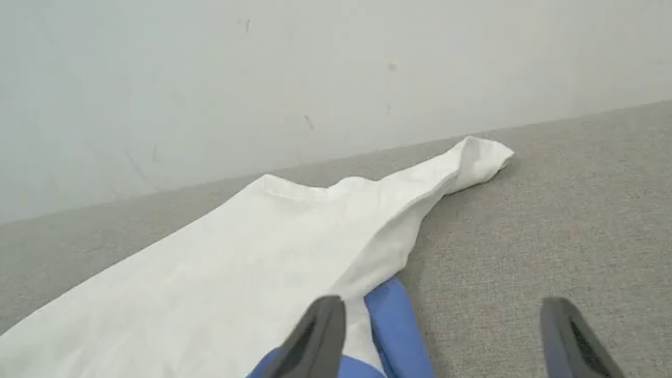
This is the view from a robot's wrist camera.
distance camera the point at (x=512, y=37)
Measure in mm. 584 millimetres, roughly.
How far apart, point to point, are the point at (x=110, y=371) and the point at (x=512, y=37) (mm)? Roughly 512 millimetres.
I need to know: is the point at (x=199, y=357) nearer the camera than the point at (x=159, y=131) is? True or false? True
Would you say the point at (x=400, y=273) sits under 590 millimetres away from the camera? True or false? True
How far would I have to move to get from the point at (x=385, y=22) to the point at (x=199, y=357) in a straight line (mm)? The distance is about 441 millimetres.
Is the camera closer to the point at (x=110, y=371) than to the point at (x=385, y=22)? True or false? True
